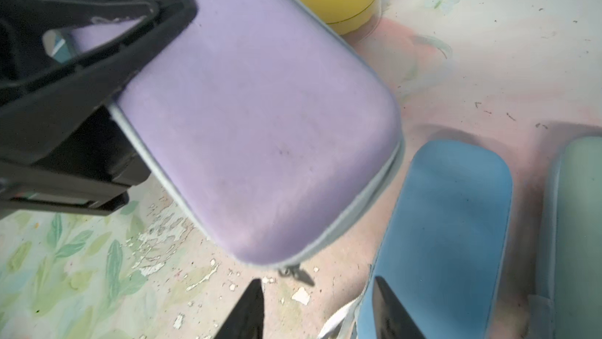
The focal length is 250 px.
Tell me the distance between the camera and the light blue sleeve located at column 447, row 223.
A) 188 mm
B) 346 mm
A) 188 mm
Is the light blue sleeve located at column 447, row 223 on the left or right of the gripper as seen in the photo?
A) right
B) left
A) right
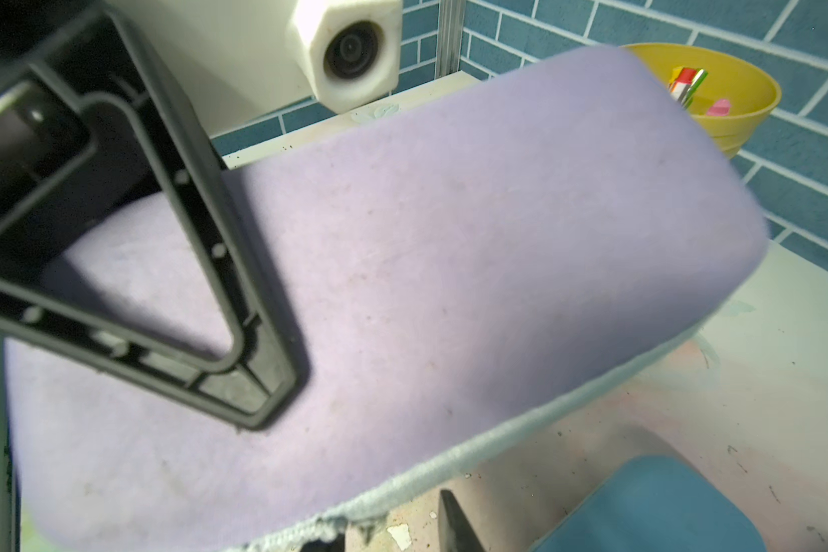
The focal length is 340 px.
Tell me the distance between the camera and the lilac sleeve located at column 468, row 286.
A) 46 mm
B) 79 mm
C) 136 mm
B) 79 mm
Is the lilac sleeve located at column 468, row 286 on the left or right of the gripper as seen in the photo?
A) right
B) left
A) right
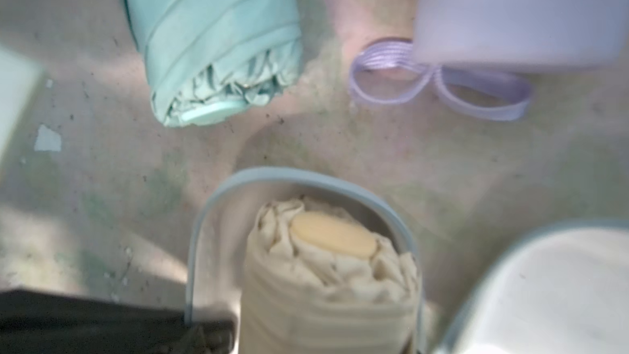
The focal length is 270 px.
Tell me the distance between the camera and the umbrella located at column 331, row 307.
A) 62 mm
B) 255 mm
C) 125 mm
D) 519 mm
A) 62 mm
